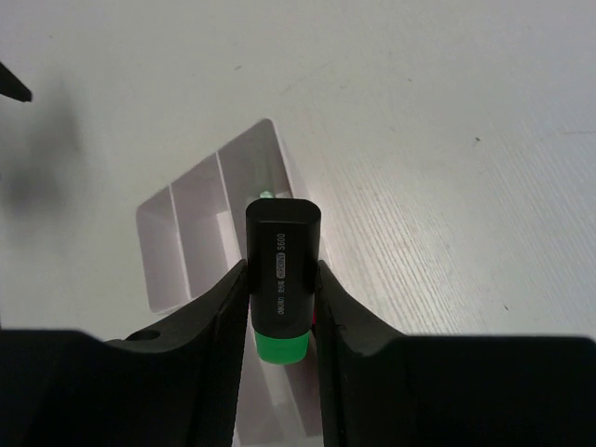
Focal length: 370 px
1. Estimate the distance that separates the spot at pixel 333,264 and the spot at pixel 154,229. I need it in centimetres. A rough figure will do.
17 cm.
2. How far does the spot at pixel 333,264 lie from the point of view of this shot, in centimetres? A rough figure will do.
34 cm.
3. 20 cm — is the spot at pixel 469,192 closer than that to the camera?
No.
